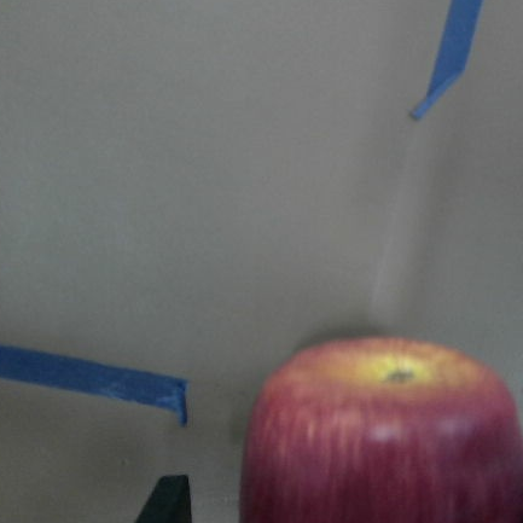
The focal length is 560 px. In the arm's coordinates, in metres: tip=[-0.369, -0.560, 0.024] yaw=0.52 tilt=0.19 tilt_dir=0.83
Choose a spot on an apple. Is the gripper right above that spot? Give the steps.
Apple: pixel (387, 464)
Where the gripper would land: (357, 485)
Error right in the picture ≈ 0.001 m
Error up in the picture ≈ 0.016 m
Picture right, in the arm's axes = (cos(yaw), sin(yaw)) = (cos(0.52), sin(0.52)) = (0.868, 0.497)
Picture up, in the arm's axes = (-sin(yaw), cos(yaw)) = (-0.497, 0.868)
Move = error right · picture right + error up · picture up = 0.001 · (0.868, 0.497) + 0.016 · (-0.497, 0.868) = (-0.007, 0.014) m
Goal = tip + move = (-0.369, -0.560) + (-0.007, 0.014) = (-0.376, -0.546) m
Distance to move = √((-0.007)² + 0.014²) = 0.016 m
Lined up (within 0.02 m)? 0.016 < 0.02, so yes
